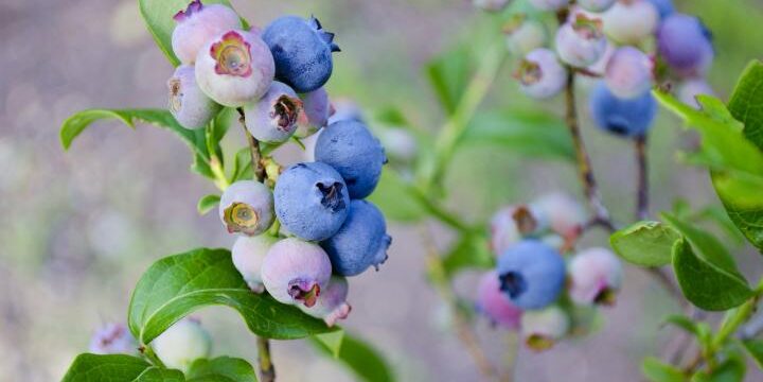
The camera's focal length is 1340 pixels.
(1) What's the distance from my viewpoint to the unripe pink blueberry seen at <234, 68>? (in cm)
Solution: ~20.1 centimeters
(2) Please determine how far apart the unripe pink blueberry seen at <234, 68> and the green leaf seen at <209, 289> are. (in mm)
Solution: ~40 millimeters
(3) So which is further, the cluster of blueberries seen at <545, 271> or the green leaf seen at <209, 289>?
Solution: The cluster of blueberries
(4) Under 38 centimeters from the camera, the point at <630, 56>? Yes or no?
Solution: Yes
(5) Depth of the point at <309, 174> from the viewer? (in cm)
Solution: ~20.6 centimeters
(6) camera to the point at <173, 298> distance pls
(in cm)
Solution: ~22.1 centimeters
